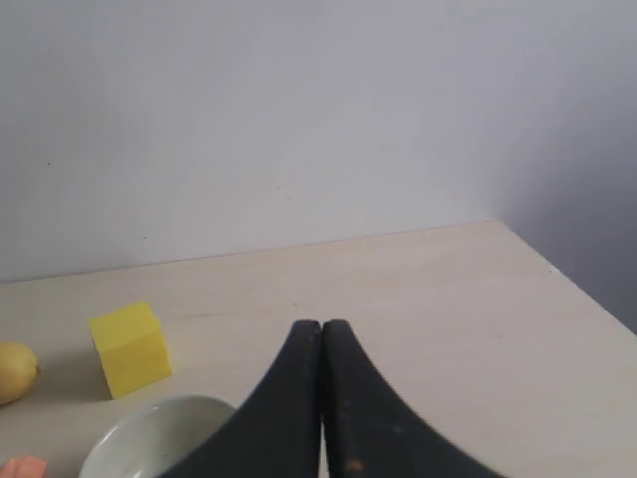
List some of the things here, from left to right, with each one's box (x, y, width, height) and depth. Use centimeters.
- white bowl: [80, 395, 155, 83]; 38.9 cm
- yellow cube: [90, 303, 81, 95]; 46.3 cm

